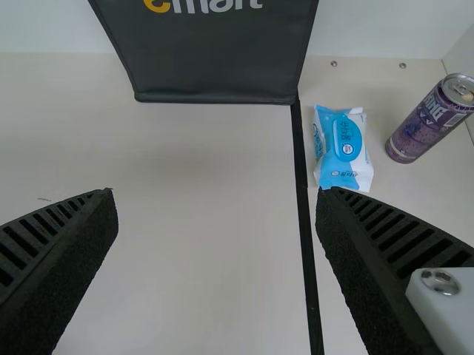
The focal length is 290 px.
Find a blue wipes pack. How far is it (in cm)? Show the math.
Location: (344, 166)
Opposite edges: (316, 149), (365, 148)
Size in the image = √((365 − 316)² + (149 − 148)²) = 49 px
Actual size ≈ 7.6 cm
Distance = focal length × actual size / size in the image = 290 × 7.6 / 49 = 45.0 cm
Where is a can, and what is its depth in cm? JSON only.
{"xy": [448, 103], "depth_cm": 36.2}
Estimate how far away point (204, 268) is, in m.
0.42
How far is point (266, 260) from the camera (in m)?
0.42
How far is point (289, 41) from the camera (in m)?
0.43
